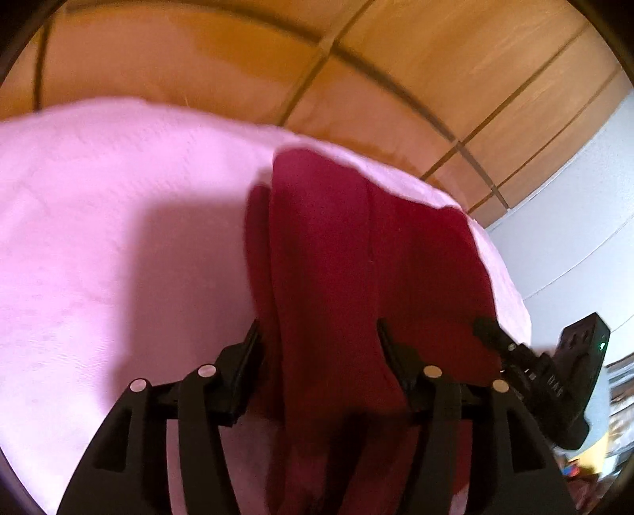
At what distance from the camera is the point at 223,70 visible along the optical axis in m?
0.196

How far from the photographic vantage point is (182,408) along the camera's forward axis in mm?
56

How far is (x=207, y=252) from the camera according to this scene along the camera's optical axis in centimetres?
14.5

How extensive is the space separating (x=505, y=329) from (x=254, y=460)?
1.768 ft

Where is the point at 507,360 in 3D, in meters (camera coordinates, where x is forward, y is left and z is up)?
(0.139, -0.155, -0.077)

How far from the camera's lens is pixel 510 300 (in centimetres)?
51.9

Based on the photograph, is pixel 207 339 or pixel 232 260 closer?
pixel 207 339

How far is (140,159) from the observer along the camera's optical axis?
0.147m

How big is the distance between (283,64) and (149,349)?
1.005 ft

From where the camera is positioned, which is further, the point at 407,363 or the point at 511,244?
the point at 511,244

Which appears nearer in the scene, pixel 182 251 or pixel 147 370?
pixel 147 370

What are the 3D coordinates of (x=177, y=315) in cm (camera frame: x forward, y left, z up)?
(11.6, 7.5, -2.8)

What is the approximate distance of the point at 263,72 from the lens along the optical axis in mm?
217

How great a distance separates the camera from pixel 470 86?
0.272 metres

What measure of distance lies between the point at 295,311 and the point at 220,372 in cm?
6.0

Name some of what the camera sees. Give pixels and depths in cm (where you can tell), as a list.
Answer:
- pink bed (119, 237): 11.6 cm
- dark red garment (337, 258)
- red cloth (337, 277)

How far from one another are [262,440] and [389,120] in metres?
0.428

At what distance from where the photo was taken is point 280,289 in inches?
5.36
